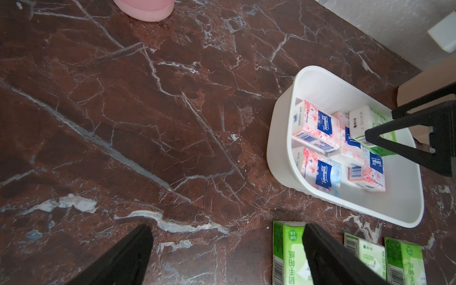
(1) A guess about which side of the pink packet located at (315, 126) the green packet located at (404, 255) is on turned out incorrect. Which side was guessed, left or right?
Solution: left
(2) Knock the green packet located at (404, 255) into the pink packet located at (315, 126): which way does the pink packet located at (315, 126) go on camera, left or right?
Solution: left
